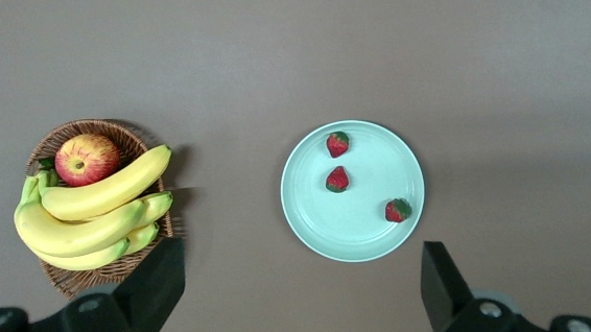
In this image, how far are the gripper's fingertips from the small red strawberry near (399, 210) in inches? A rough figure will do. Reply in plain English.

I'd put it at 16 inches.

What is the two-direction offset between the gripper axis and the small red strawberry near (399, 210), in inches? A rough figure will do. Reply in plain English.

It's 4 inches to the right and 4 inches down in the gripper's frame.

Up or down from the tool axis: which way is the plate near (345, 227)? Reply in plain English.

To aim directly at the plate near (345, 227), the end effector must shift, in its own frame, down.

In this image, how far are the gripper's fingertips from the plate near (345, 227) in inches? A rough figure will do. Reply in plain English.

I'd put it at 17 inches.

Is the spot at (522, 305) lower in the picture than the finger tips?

Yes.

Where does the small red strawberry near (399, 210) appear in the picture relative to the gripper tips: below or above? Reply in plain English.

In the picture, the small red strawberry near (399, 210) is above the gripper tips.

